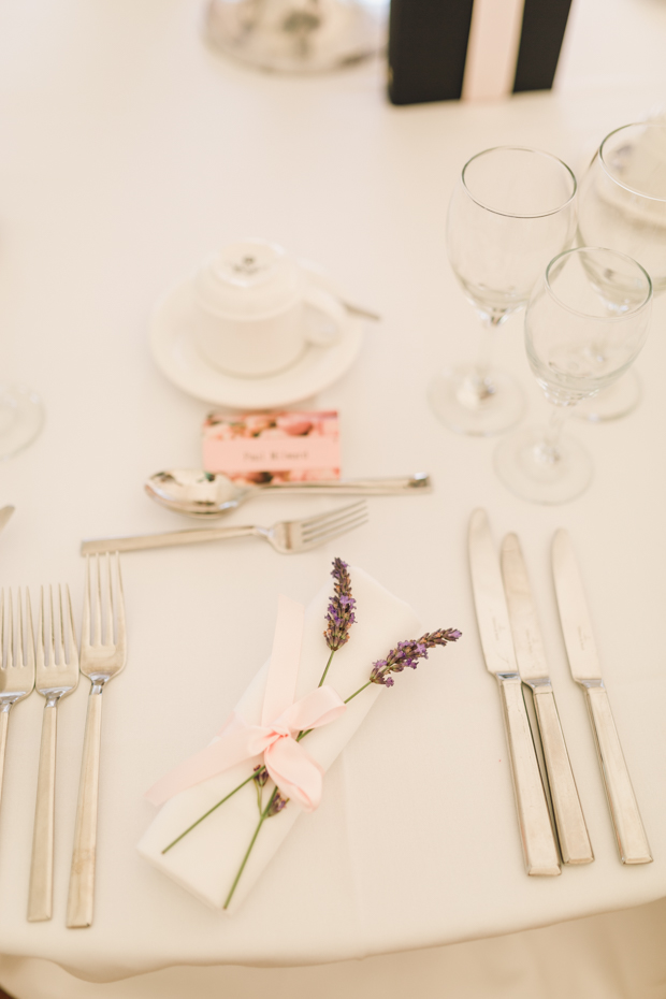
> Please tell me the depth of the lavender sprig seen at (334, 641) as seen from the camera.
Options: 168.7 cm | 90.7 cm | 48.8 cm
48.8 cm
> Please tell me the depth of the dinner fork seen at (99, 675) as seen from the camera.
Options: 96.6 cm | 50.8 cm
50.8 cm
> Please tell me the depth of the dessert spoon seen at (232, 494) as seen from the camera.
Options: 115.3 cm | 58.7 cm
58.7 cm
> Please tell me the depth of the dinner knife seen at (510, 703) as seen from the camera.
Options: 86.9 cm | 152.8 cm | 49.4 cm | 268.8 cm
49.4 cm
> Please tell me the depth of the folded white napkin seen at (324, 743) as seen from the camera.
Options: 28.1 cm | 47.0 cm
47.0 cm
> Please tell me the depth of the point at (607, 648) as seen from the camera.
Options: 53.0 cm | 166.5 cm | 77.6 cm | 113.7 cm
53.0 cm
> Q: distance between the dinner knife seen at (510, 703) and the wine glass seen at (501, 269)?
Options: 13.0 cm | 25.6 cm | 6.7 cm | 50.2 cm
25.6 cm
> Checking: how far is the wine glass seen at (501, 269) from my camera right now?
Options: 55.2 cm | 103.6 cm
55.2 cm
